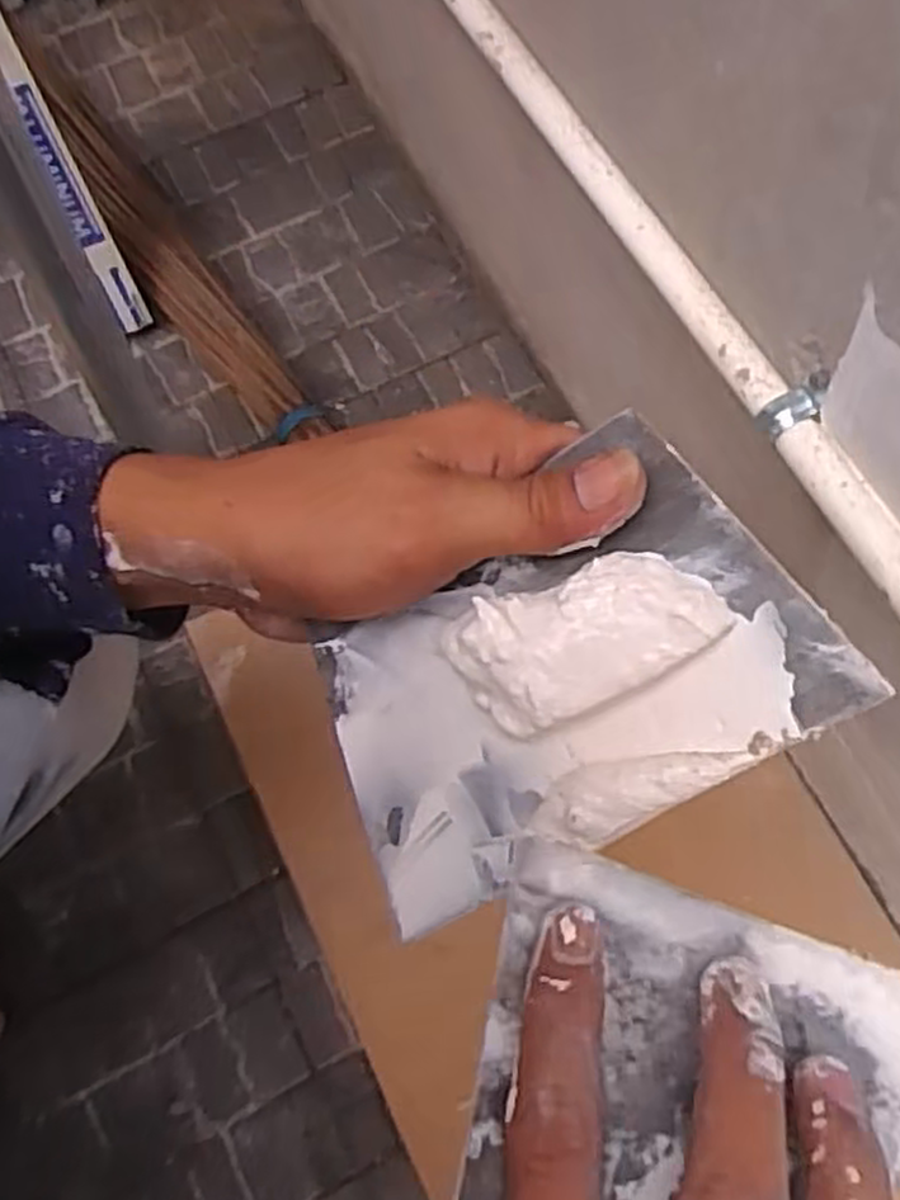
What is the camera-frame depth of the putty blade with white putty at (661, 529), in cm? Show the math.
Edge pixels: (362, 820), (887, 681)
Actual size across the view ≈ 14.9 cm
Apparent size = √((887 − 362)² + (820 − 681)²) = 543 px
Focal length ≈ 960 px
Depth = focal length × actual size ÷ apparent size = 960 × 14.9 ÷ 543 = 26.3 cm
